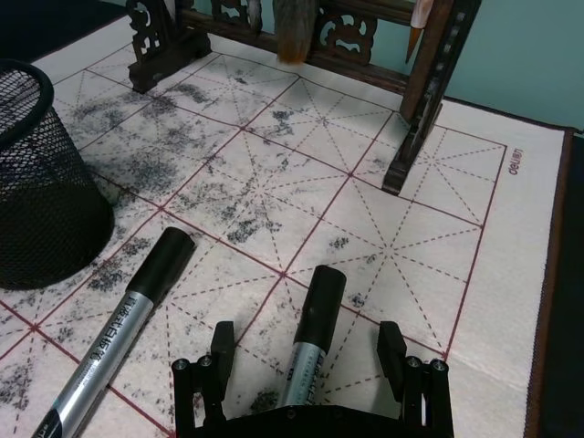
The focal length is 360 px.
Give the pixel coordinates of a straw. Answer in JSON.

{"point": null}

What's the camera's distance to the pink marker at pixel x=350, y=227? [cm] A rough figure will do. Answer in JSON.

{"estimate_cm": null}

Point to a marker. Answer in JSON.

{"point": [318, 300]}

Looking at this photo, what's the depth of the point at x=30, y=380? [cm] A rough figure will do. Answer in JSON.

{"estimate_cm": 18}

